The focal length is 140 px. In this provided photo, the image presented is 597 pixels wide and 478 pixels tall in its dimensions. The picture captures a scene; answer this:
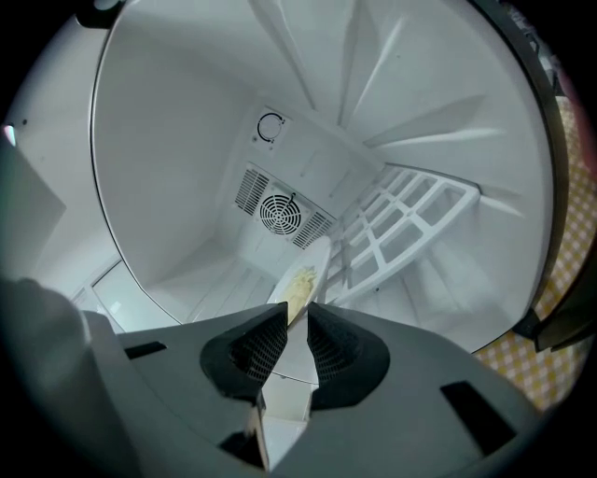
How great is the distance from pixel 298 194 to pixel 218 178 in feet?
0.501

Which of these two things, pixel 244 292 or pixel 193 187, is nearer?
pixel 193 187

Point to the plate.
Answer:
[316,254]

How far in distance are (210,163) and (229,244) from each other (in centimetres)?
20.4

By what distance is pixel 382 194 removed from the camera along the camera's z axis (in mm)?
136

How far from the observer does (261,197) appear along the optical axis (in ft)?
0.837

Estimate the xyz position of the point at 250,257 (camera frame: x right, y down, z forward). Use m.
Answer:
(-0.123, 0.053, 0.345)

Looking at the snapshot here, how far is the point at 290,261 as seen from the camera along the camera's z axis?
32.4cm

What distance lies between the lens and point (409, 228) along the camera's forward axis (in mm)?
83

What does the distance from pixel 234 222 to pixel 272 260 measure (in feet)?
0.413

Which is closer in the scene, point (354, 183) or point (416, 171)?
point (416, 171)

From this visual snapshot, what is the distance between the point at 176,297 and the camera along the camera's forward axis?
8.12 inches

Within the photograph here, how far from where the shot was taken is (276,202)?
0.242 meters

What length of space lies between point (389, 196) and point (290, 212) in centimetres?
16.1

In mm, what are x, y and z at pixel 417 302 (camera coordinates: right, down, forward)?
(185, 104, 171)

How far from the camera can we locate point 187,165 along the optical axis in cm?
14.7

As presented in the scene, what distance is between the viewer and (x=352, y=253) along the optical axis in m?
0.137

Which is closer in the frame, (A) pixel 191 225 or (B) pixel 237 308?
(A) pixel 191 225
